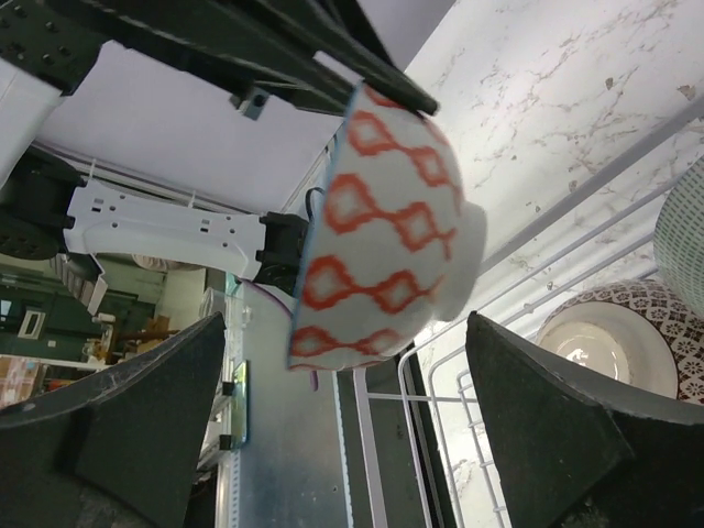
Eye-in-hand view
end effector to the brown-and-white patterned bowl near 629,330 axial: 2.8 centimetres.
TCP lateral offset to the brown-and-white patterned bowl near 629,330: 13.8 centimetres right.
